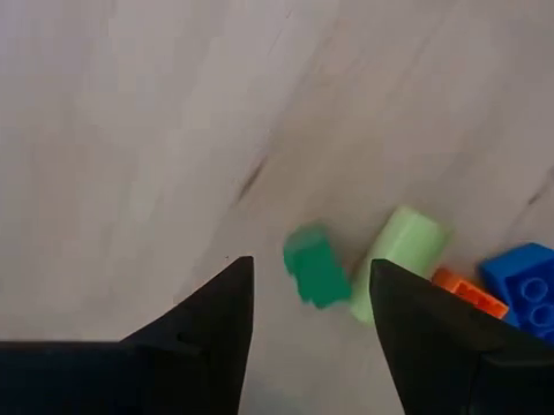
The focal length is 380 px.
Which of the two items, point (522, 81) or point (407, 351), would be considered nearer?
point (407, 351)

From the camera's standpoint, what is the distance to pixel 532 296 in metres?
0.195

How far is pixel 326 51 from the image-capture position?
0.188 meters

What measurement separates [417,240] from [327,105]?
0.269ft

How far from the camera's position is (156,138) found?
0.192 meters

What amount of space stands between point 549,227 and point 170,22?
231mm

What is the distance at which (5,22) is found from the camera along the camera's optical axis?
0.178 metres

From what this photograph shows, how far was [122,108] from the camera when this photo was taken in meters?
0.189

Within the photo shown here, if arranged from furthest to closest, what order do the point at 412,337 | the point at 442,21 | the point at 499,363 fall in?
the point at 442,21, the point at 412,337, the point at 499,363

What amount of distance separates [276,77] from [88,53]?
0.094 meters

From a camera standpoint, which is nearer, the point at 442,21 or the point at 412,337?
the point at 412,337

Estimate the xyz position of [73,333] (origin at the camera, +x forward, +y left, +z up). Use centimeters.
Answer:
(21.2, 11.8, -7.3)

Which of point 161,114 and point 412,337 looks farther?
point 161,114

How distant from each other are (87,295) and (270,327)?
0.106 m

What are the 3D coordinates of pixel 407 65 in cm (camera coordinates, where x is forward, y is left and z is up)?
(19.1, -6.6, 7.2)

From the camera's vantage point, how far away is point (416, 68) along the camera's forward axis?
19.1 centimetres

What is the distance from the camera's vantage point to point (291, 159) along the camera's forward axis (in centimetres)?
19.7

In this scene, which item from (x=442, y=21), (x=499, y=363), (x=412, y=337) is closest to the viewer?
(x=499, y=363)

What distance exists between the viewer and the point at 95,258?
20.4 cm

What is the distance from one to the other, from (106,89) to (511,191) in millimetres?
221

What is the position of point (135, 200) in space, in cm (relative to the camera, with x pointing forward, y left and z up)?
(19.8, 7.6, 0.4)

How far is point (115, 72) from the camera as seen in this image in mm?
185

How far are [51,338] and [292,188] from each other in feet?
0.539
